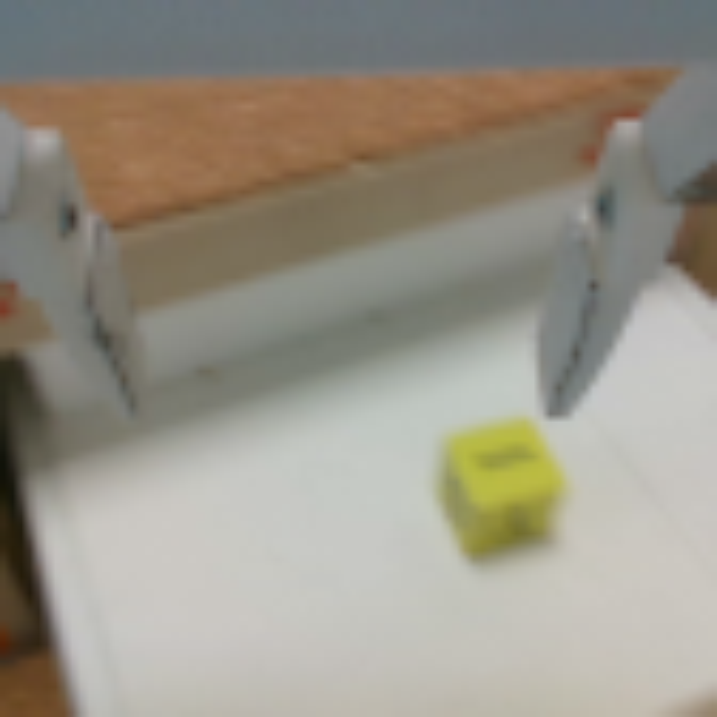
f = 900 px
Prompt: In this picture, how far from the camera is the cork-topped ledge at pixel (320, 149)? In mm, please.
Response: Approx. 309 mm.

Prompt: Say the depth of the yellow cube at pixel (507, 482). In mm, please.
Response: Approx. 308 mm.

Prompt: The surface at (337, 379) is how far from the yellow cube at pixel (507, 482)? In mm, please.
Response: Approx. 99 mm.

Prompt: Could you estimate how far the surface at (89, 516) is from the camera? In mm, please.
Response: Approx. 334 mm.

